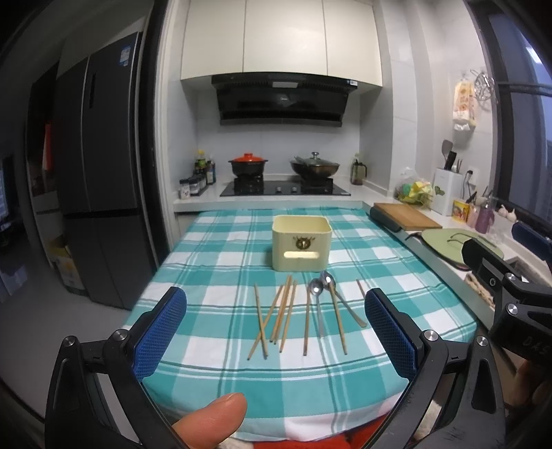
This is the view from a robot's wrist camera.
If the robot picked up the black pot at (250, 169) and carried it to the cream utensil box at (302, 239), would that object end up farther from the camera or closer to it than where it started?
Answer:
closer
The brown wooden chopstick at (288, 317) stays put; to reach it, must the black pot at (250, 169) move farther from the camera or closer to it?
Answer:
closer
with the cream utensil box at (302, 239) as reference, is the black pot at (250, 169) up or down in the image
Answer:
up
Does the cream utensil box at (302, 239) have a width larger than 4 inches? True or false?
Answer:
true
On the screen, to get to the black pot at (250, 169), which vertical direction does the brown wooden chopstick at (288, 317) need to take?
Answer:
up
